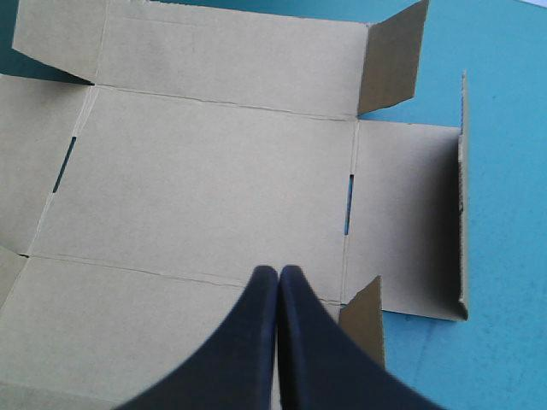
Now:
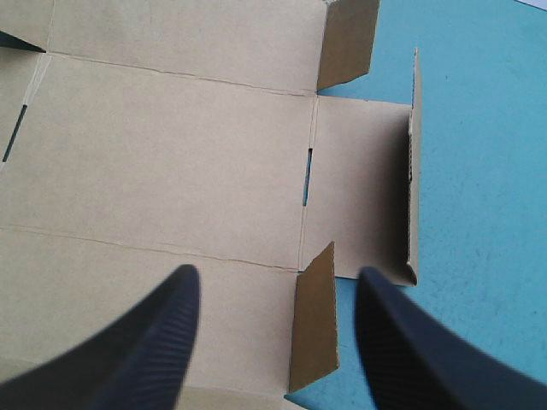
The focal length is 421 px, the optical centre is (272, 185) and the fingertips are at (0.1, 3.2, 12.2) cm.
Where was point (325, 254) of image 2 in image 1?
[371, 289]
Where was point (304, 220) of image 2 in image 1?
[346, 250]
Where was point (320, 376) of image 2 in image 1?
out of view
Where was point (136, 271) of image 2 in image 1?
[178, 302]
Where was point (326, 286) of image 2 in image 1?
[372, 323]
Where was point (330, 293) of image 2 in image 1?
[377, 330]
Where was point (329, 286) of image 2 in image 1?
[376, 323]
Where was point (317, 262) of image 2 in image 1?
[362, 296]
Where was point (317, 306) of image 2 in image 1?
[363, 343]
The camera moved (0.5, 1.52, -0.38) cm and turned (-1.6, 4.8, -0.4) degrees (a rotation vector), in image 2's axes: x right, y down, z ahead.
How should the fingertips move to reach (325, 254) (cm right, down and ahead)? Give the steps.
In image 1: (371, 289)
Lens distortion: small
With the camera's turn undone = (371, 289) rotated by (1.6, -4.8, 0.4) degrees = (333, 276)
Parallax in y = 276 - 254 = 22 px
Pixels from centre = 276 - 185 = 91 px
Depth = (focal length · move down - pixels from centre · move ahead) / parallax = (421 · 1.52 - 91 · (-0.38)) / 22 = (639.92 - (-34.58)) / 22 = 674.5 / 22 = 30.7 cm
Right of the camera = (x - centre x) · depth / focal length = (325 - 272) · 30.7 / 421 = 3.9 cm
Down from the camera = (y - centre y) · depth / focal length = (254 - 185) · 30.7 / 421 = 5.0 cm
From the fingertips = (right, down, depth) - fingertips = (3.9, 5.0, 30.7) - (0.1, 3.2, 12.2) = (3.8, 1.8, 18.5) cm
Between the fingers? no
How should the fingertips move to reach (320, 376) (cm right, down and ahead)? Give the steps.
In image 1: out of view, so can't triangulate
Depth by eye ≈ 28.1 cm
Right of the camera ≈ 3.1 cm
Down from the camera ≈ 12.6 cm
From the fingertips = (right, down, depth) - fingertips = (3.1, 12.6, 28.1) - (0.1, 3.2, 12.2) = (3.0, 9.4, 15.9) cm
Between the fingers? no
